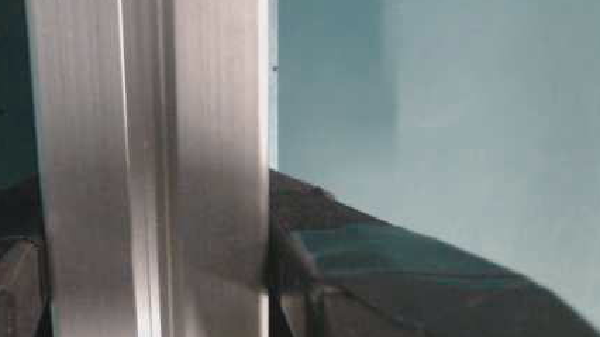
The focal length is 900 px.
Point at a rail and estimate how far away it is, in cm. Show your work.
Location: (148, 23)
Edge pixels: (36, 132), (266, 129)
Apparent size = sqrt((266 - 36)**2 + (132 - 129)**2) = 230 px
Physical size ~ 2.9 cm
Depth = focal length * physical size / apparent size = 900 * 2.9 / 230 = 11.3 cm
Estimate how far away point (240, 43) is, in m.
0.111
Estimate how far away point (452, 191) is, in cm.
17.3
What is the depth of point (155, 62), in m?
0.115
